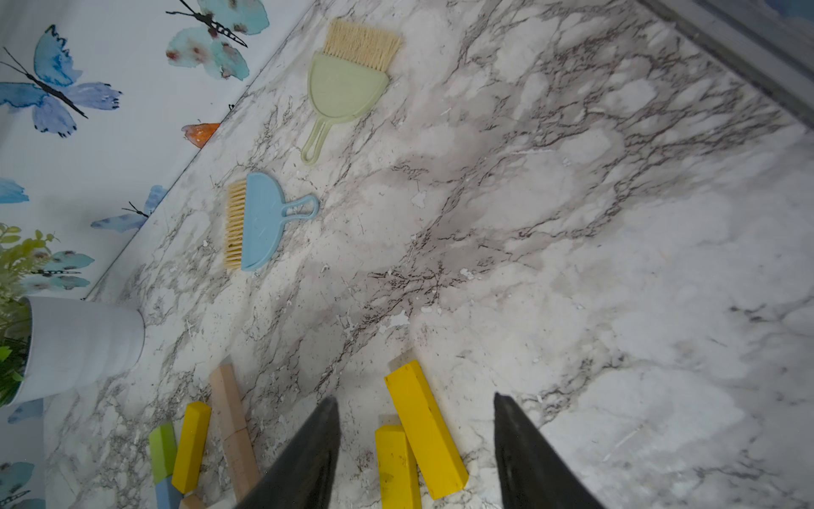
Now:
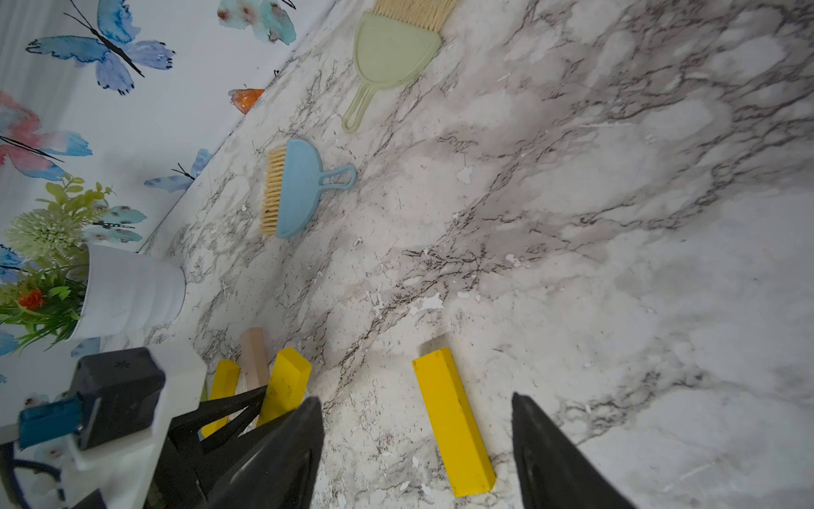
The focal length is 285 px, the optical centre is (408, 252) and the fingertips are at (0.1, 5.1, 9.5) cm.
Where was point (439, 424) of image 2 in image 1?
[414, 434]
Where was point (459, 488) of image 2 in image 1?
[436, 491]
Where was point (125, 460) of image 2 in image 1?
out of view
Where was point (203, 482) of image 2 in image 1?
out of view
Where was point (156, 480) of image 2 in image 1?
out of view
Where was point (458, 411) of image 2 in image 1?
[430, 418]
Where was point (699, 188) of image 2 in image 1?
[607, 202]
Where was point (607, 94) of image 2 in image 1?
[531, 126]
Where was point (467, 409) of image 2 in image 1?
[438, 415]
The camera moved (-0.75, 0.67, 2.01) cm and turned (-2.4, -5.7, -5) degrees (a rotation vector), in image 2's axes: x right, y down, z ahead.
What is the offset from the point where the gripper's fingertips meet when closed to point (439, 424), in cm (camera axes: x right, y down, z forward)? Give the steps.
Same point in image 1: (414, 434)
Lens distortion: small
Corrected for the turn = (414, 434) rotated by (2.4, 5.7, 5) degrees = (427, 419)
Disparity in x = 427 − 439 = -12 px
Pixels from centre = 427 − 408 = 19 px
Depth = (focal length × move right − pixels from centre × move ahead) ÷ disparity = (285 × (-0.75) − 19 × 2.01) ÷ (-12) = (-213.75 − 38.19) ÷ (-12) = -251.94 ÷ (-12) = 21.0 cm
Right of the camera ≈ 2.3 cm
Down from the camera ≈ 11.8 cm
Offset = (right, down, depth) − fingertips = (2.3, 11.8, 21.0) − (0.1, 5.1, 9.5) = (2.2, 6.7, 11.5) cm
Would closing now pinch that exact spot? no
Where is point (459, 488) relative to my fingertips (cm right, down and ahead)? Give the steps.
Same point in image 1: (436, 491)
Lens distortion: small, but non-square pixels can throw off triangulation
Estimated depth ≈ 20.1 cm
Right of the camera ≈ 3.6 cm
Down from the camera ≈ 15.6 cm
Offset = (right, down, depth) − fingertips = (3.6, 15.6, 20.1) − (0.1, 5.1, 9.5) = (3.5, 10.5, 10.6) cm
Would closing now pinch that exact spot? no
